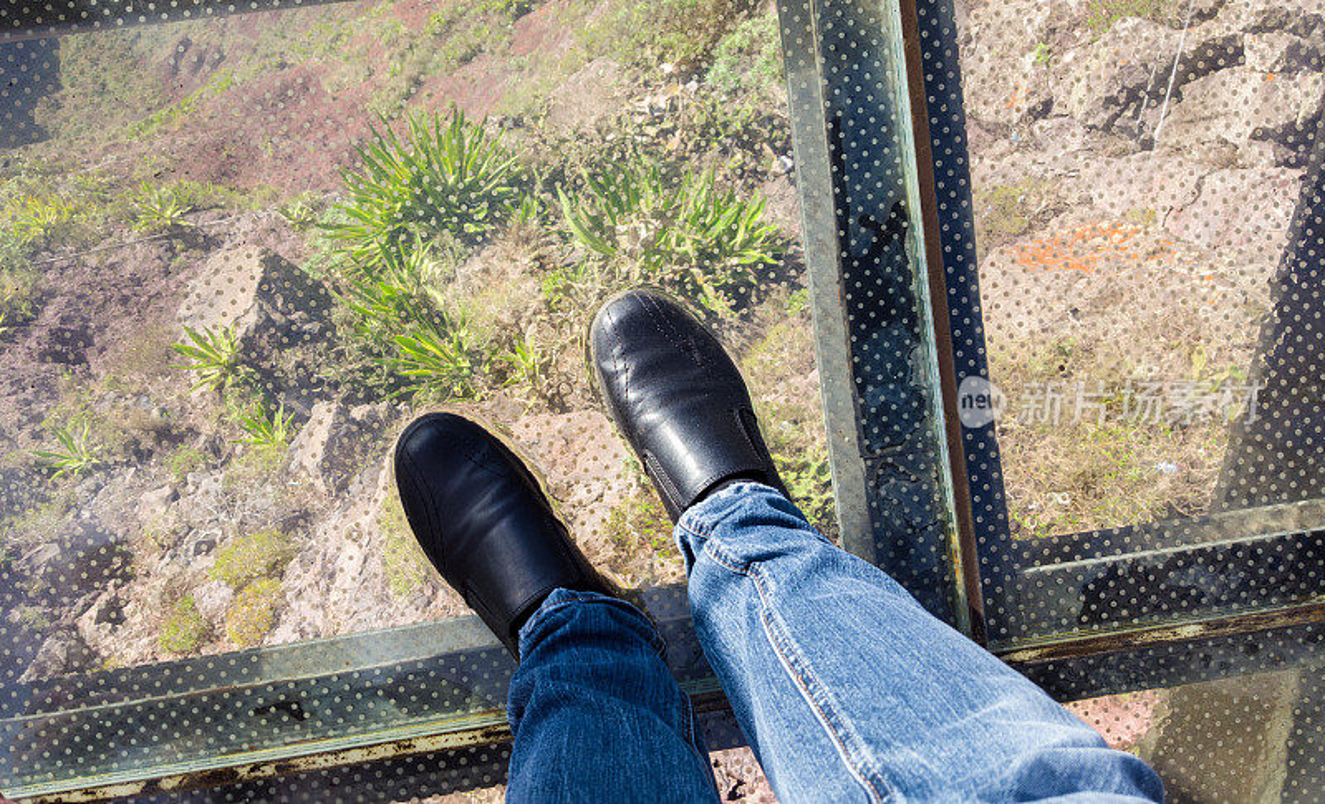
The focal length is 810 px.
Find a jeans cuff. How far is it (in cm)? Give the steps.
Pixel: (722, 504)
Edge pixels: (676, 526), (770, 486)
Span in pixels = √((770 - 676)² + (526 - 486)²) = 102 px
True span ≈ 13.0 cm
Depth = focal length · true span / span in pixels = 810 · 13.0 / 102 = 103.2 cm
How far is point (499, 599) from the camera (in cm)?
107.5
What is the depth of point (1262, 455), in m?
1.18
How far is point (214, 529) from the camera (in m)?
1.19
